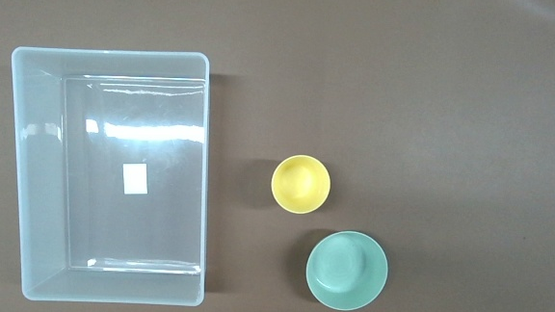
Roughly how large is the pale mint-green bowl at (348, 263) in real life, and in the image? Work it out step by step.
True size ~ 12.0 cm
Opposite edges: (306, 270), (387, 270)
Size in pixels = 387 - 306 = 81 px
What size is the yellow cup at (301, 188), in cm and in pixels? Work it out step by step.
True size ~ 8.3 cm
Opposite edges: (301, 155), (301, 213)
Size in pixels = 213 - 155 = 58 px
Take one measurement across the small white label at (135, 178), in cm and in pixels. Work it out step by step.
True size ~ 4.5 cm
Opposite edges: (135, 164), (135, 194)
Size in pixels = 194 - 164 = 30 px
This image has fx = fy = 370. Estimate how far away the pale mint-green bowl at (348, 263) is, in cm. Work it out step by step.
Depth = focal length * true size / size in pixels = 370 * 12.0 / 81 = 54.8 cm
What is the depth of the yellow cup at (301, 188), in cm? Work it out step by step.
Depth = focal length * true size / size in pixels = 370 * 8.3 / 58 = 52.9 cm
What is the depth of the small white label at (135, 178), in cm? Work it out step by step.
Depth = focal length * true size / size in pixels = 370 * 4.5 / 30 = 55.5 cm
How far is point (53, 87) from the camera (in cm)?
53.7
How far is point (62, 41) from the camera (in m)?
0.543
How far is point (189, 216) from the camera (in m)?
0.577
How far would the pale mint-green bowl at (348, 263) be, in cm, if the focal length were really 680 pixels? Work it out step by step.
Depth = focal length * true size / size in pixels = 680 * 12.0 / 81 = 100.7 cm
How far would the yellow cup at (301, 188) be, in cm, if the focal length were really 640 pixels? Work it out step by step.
Depth = focal length * true size / size in pixels = 640 * 8.3 / 58 = 91.6 cm
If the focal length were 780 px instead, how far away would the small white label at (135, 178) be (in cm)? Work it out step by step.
Depth = focal length * true size / size in pixels = 780 * 4.5 / 30 = 117.0 cm
